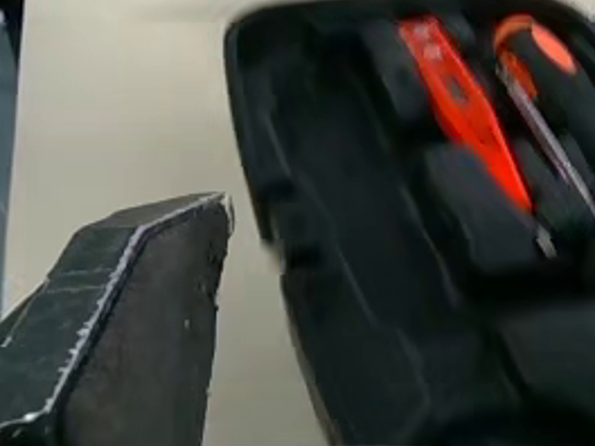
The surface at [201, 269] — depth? Depth: 9.5cm.
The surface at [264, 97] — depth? Depth: 30.7cm.
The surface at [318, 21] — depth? Depth: 32.5cm.
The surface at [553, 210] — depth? Depth: 25.7cm.
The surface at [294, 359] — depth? Depth: 24.1cm.
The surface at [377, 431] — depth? Depth: 20.3cm.
